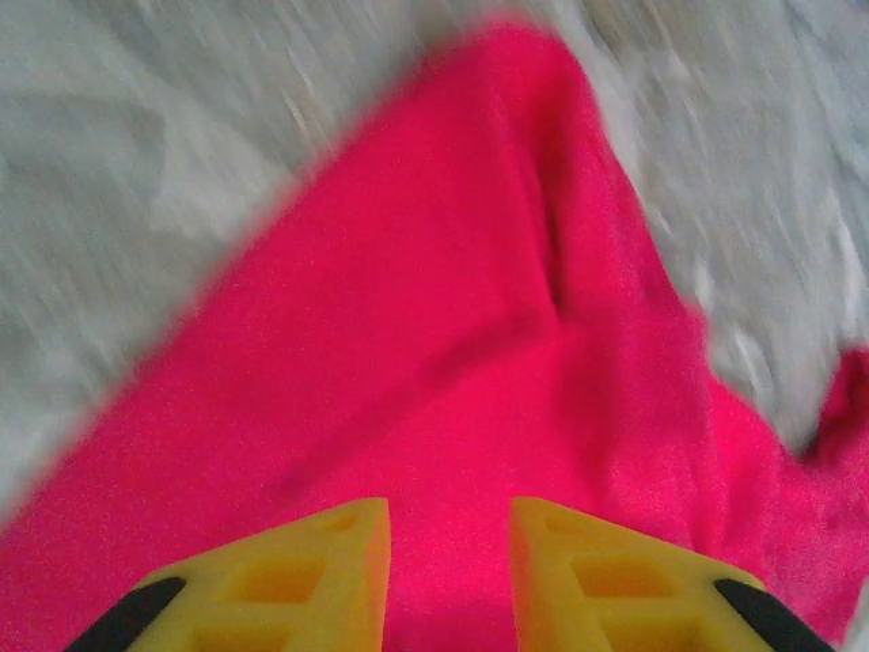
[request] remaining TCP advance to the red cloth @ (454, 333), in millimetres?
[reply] Roughly 95 mm.
